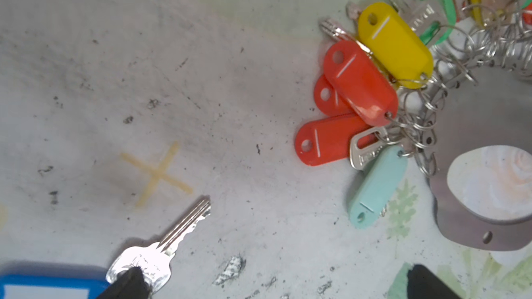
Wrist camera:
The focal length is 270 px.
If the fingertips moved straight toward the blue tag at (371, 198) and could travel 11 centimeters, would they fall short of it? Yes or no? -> No.
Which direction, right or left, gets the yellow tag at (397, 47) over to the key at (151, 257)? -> left
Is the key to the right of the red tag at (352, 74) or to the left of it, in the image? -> left
